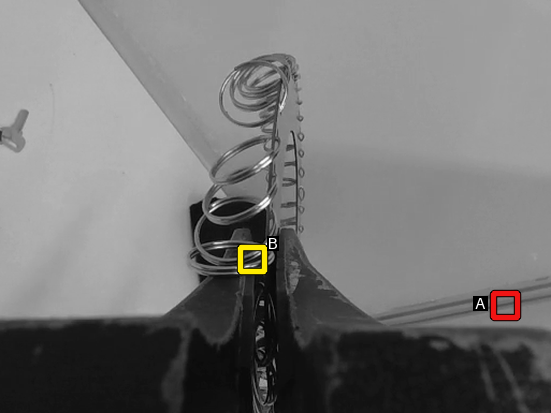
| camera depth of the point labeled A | 82.2 centimetres |
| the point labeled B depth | 11.3 centimetres |
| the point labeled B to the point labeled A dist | 86.1 centimetres |
